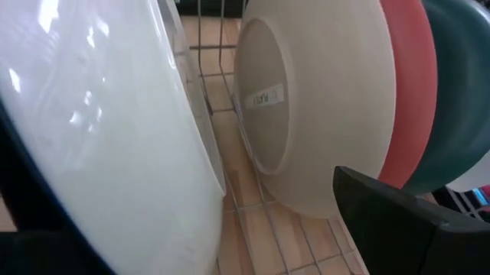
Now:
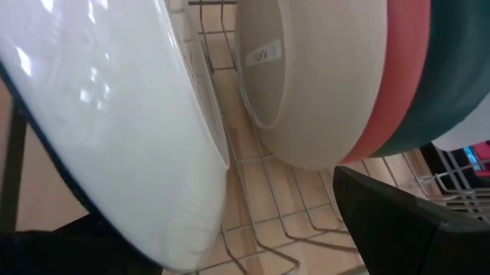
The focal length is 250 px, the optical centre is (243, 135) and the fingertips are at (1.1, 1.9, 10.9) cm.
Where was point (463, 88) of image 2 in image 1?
[472, 131]
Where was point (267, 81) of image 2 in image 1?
[269, 124]
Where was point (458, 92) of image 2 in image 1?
[468, 134]
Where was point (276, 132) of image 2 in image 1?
[280, 177]
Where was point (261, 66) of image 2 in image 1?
[262, 110]
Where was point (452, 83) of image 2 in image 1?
[460, 126]
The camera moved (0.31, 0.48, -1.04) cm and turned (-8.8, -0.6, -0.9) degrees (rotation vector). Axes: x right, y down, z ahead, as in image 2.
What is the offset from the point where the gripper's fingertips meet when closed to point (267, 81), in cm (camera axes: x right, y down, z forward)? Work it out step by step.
Match in image 1: (269, 124)
Lens distortion: small
Without the rotation = (269, 124) rotated by (8.8, 0.6, 0.9) degrees = (273, 85)
Disparity in x = 273 - 267 = 6 px, too small to triangulate
Depth ≈ 18.5 cm
Right of the camera = (x - centre x) × depth / focal length = (267 - 243) × 18.5 / 250 = 1.8 cm
Down from the camera = (y - centre y) × depth / focal length = (81 - 135) × 18.5 / 250 = -4.0 cm
From the fingertips = (right, down, depth) - fingertips = (1.8, -4.0, 18.5) - (1.1, 1.9, 10.9) = (0.7, -5.9, 7.6) cm
Between the fingers? no
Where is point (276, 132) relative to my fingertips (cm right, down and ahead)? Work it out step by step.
Match in image 1: (280, 177)
Lens distortion: small
Without the rotation = (280, 177) rotated by (8.8, 0.6, 0.9) degrees = (282, 139)
Disparity in y = 139 - 132 = 7 px, too small to triangulate
Depth ≈ 18.9 cm
Right of the camera = (x - centre x) × depth / focal length = (276 - 243) × 18.9 / 250 = 2.5 cm
Down from the camera = (y - centre y) × depth / focal length = (132 - 135) × 18.9 / 250 = -0.2 cm
From the fingertips = (right, down, depth) - fingertips = (2.5, -0.2, 18.9) - (1.1, 1.9, 10.9) = (1.4, -2.1, 8.0) cm
Between the fingers? no
